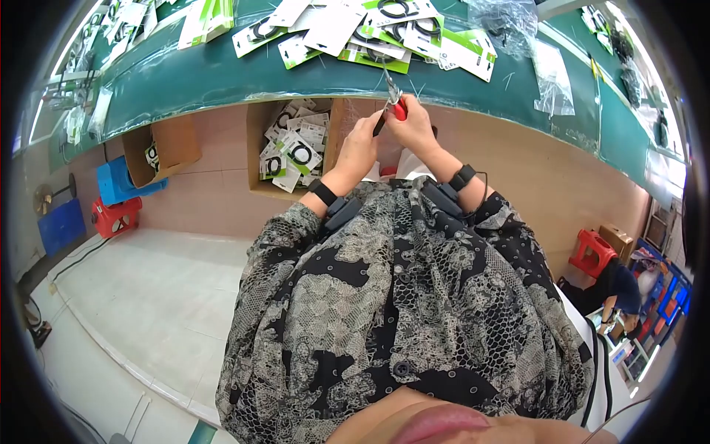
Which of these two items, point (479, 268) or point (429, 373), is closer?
point (429, 373)

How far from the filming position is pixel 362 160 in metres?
0.373

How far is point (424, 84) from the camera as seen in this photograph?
498 mm

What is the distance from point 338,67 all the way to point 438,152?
0.369m

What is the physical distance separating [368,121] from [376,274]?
0.285m

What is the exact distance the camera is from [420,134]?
34.4 cm

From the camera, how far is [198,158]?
126.7 cm

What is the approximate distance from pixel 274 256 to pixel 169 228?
1.965 meters

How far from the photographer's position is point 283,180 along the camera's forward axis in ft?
3.032

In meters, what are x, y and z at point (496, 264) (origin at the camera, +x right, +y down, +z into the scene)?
(0.145, 0.048, 0.195)

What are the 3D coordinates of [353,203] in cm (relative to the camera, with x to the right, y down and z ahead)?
(0.0, -2.3, 37.8)

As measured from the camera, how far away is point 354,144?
0.367 metres

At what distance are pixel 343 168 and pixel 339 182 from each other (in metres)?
0.026

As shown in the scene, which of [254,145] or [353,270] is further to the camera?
[254,145]

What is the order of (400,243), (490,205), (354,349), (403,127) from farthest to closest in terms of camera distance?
(403,127) > (490,205) > (400,243) > (354,349)

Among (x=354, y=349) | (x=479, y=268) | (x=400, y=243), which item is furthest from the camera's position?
(x=400, y=243)

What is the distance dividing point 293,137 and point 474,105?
677 mm

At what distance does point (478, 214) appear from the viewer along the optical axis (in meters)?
0.325

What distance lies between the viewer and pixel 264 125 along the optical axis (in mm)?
926

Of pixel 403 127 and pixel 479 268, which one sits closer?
pixel 479 268

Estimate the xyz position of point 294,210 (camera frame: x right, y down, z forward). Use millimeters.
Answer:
(-97, -11, 369)

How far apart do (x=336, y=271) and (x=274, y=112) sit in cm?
99.2

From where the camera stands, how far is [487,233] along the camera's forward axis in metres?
0.314
